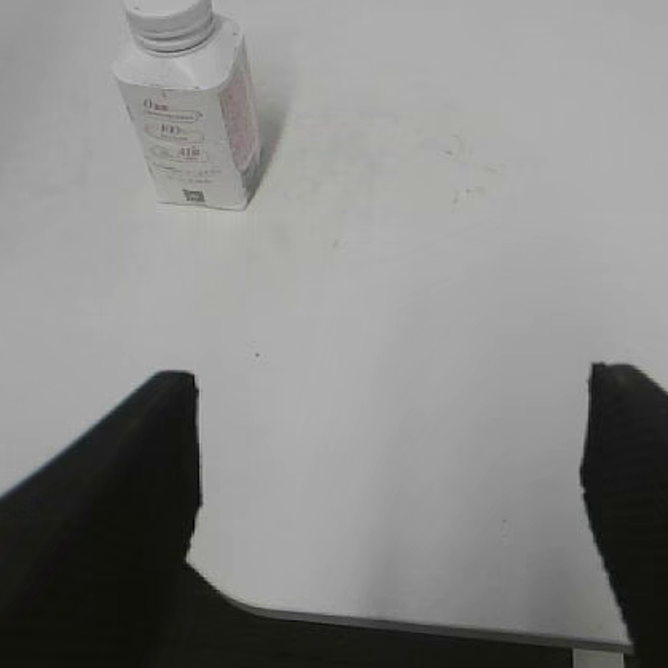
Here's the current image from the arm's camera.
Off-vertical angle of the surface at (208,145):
1°
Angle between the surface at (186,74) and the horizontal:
49°
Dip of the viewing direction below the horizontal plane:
58°
